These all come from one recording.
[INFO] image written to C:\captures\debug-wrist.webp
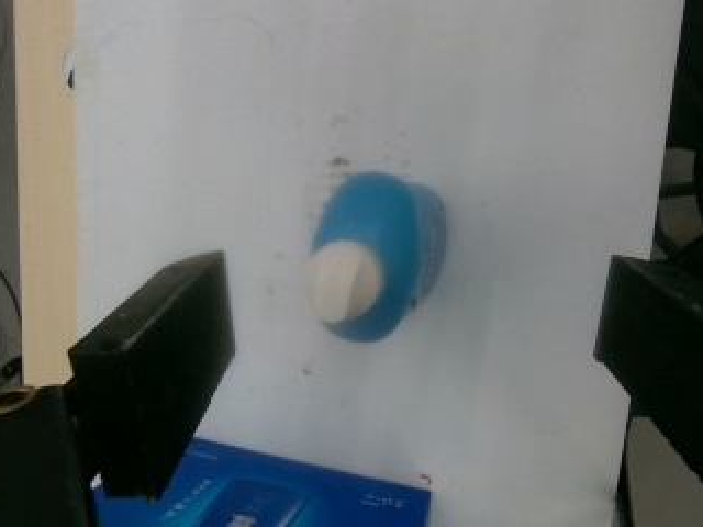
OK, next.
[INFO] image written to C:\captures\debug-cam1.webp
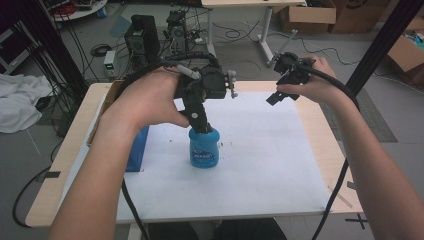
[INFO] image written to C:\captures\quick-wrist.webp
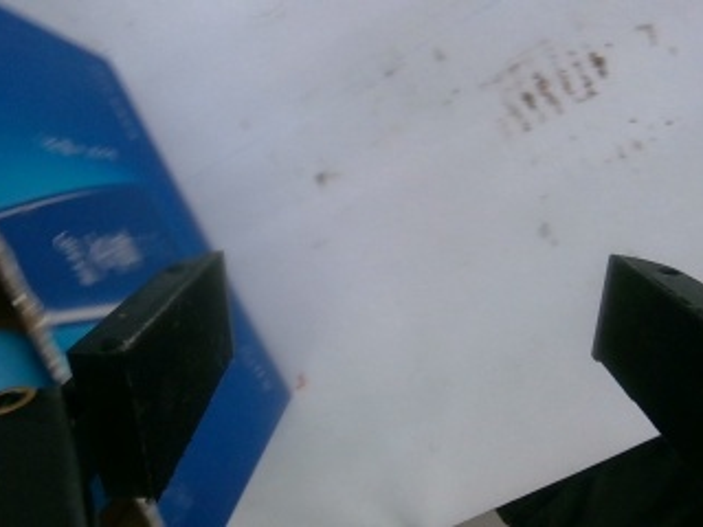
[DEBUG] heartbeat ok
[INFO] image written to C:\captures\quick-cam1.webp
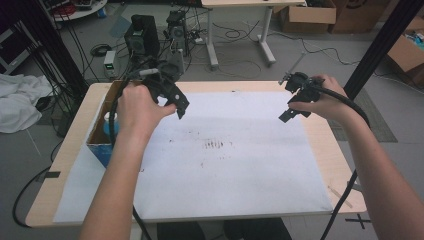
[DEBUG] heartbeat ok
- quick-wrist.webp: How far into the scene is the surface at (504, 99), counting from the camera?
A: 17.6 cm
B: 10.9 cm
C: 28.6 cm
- C
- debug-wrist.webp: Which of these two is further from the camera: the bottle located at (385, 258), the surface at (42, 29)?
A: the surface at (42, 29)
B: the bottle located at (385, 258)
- A
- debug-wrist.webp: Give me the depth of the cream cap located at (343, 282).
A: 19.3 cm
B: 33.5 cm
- A
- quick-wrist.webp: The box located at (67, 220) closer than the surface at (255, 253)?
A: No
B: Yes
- B
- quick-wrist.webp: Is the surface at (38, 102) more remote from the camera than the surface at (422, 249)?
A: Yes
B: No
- B
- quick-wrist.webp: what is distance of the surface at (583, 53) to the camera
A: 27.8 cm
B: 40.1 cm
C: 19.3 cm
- A
